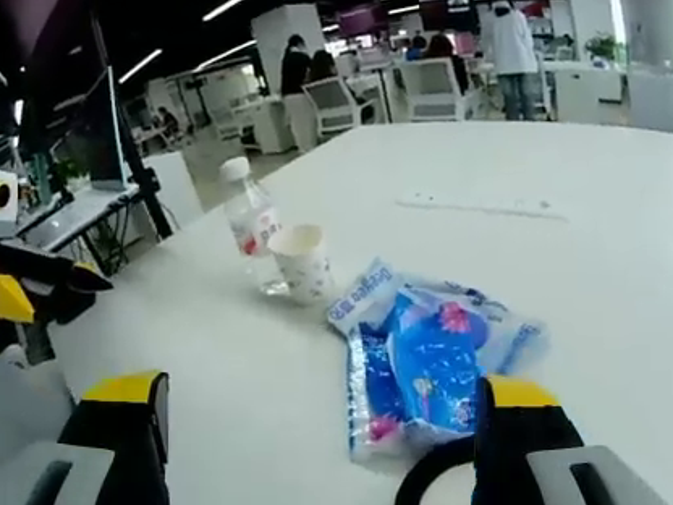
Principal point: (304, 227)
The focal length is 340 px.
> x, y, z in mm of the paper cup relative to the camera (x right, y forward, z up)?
(-25, 391, -21)
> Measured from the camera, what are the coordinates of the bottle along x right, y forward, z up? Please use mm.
(-80, 391, 24)
